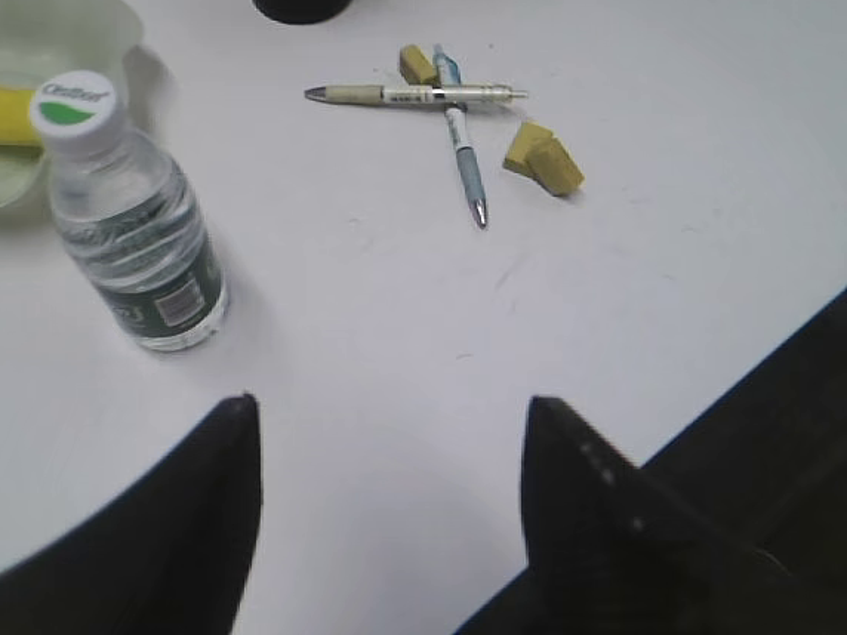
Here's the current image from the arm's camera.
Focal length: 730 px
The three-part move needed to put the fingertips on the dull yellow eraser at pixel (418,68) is 24 mm right, 18 mm up and 383 mm forward.
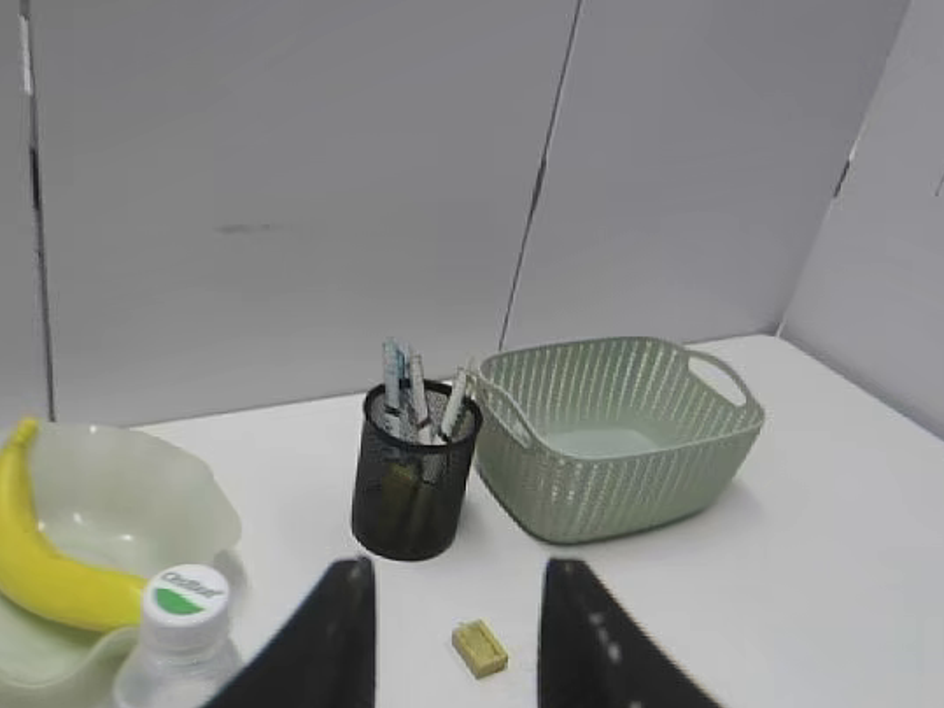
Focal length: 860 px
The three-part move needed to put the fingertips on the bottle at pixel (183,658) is 96 mm left, 126 mm down and 156 mm forward.
